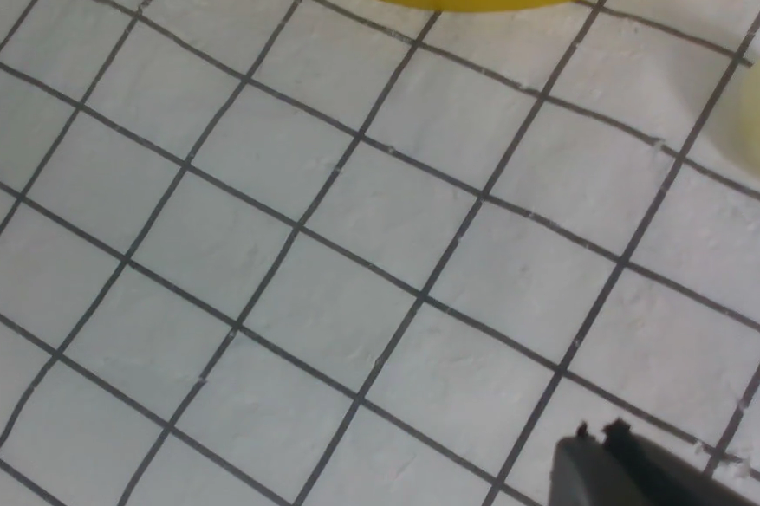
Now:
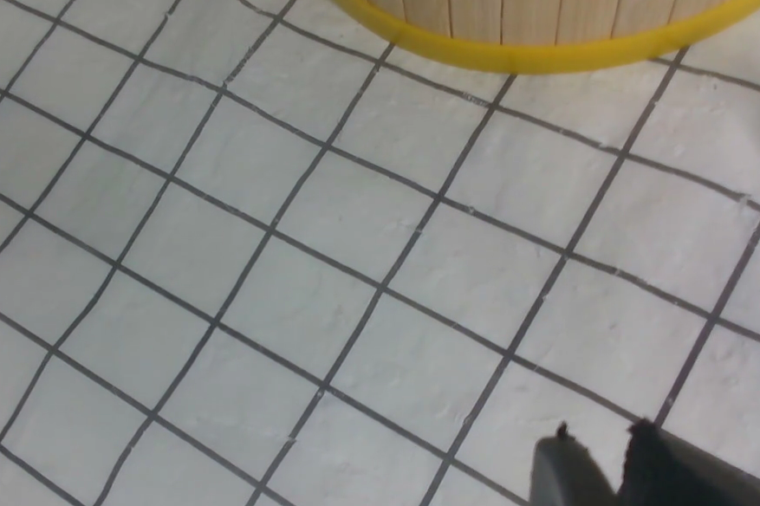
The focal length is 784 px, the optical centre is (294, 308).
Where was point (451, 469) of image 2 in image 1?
[361, 409]
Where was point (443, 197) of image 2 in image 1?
[363, 135]
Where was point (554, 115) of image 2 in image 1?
[477, 54]
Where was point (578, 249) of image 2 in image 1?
[494, 191]
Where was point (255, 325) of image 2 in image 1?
[167, 263]
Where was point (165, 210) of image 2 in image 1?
[73, 140]
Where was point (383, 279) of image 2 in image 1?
[300, 218]
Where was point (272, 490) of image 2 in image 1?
[180, 431]
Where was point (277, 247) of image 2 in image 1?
[192, 183]
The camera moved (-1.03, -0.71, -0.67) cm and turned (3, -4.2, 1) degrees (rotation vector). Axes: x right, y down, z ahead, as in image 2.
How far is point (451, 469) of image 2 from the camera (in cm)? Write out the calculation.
In image 1: (361, 409)
Lens distortion: small
Corrected for the turn = (361, 409) rotated by (-3, 4.2, -1) degrees = (422, 450)
Disparity in x = 422 - 451 = -29 px
Pixels from centre = 422 - 294 = 128 px
Depth = (focal length · move right - pixels from centre · move ahead) / disparity = (784 · (-1.03) - 128 · (-0.67)) / (-29) = (-807.52 - (-85.76)) / (-29) = -721.76 / (-29) = 24.9 cm
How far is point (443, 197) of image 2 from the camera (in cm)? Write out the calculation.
In image 1: (363, 135)
Lens distortion: small
Corrected for the turn = (363, 135) rotated by (-3, 4.2, -1) degrees = (418, 175)
Disparity in x = 418 - 443 = -25 px
Pixels from centre = 418 - 294 = 124 px
Depth = (focal length · move right - pixels from centre · move ahead) / disparity = (784 · (-1.03) - 124 · (-0.67)) / (-25) = (-807.52 - (-83.08)) / (-25) = -724.44 / (-25) = 29.0 cm
